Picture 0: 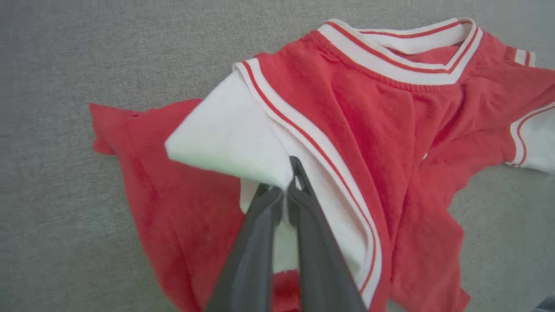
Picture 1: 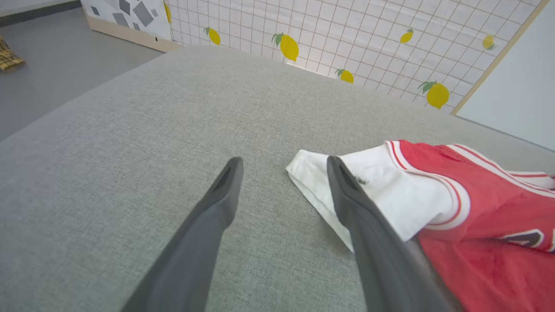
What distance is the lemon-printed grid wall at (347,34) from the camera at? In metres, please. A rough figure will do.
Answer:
0.74
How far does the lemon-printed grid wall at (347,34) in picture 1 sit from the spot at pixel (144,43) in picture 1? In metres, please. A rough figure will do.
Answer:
0.98
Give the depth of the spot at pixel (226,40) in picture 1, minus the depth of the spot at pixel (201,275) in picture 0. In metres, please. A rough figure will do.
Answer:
0.78
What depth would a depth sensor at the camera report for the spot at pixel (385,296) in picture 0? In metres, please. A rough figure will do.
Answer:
0.13
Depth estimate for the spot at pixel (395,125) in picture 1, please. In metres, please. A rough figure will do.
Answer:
0.28
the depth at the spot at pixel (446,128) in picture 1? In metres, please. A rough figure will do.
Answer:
0.30
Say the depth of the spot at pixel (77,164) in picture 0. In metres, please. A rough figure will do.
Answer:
0.12
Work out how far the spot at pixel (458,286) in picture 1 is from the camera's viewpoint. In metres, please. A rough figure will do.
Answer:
0.13
